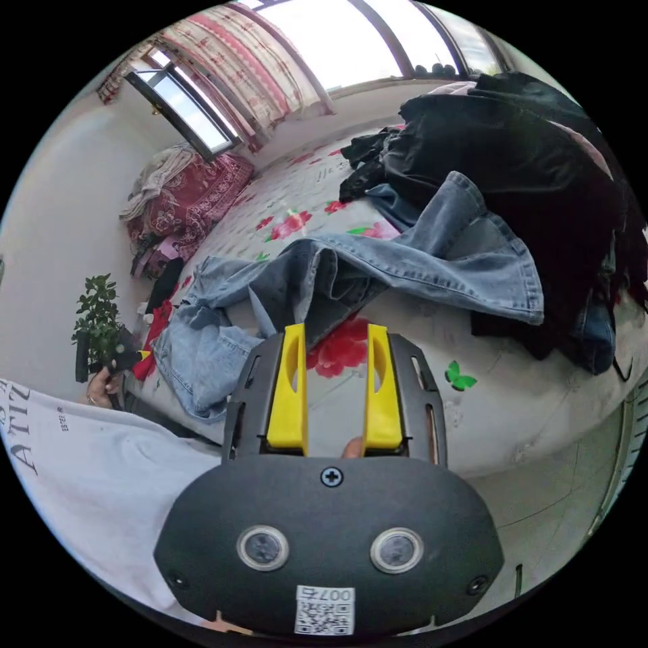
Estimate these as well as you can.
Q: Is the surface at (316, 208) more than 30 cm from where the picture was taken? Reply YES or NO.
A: YES
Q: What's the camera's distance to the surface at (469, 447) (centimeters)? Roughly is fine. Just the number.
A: 14
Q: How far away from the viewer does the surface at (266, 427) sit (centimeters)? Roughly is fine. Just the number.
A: 6
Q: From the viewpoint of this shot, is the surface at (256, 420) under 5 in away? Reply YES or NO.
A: YES
